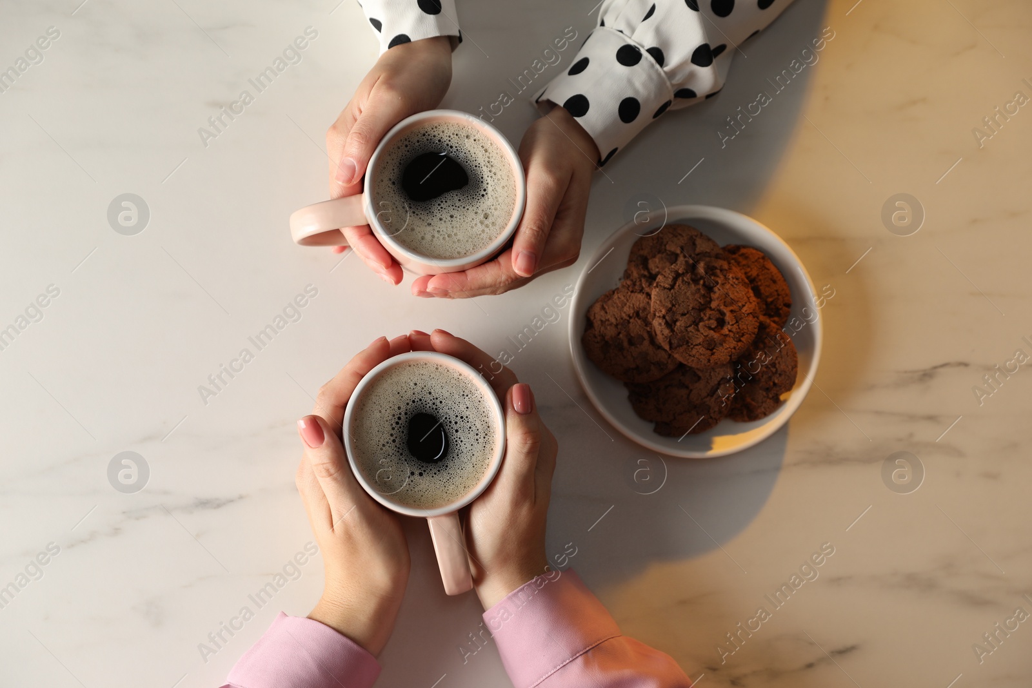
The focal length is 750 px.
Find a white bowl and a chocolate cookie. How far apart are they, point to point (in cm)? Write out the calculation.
White bowl: at (720, 234), depth ≈ 47.9 cm
Chocolate cookie: at (704, 311), depth ≈ 44.4 cm
Difference in the image plane ≈ 5.4 cm
Depth difference = 47.9 − 44.4 = 3.5 cm
Total distance = √(difference in the image plane² + depth difference²) = √(5.4² + 3.5²) = 6.4 cm
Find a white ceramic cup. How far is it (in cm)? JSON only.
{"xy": [449, 512], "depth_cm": 38.0}
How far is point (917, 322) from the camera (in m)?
0.516
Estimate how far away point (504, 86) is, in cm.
49.7
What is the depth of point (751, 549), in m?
0.500
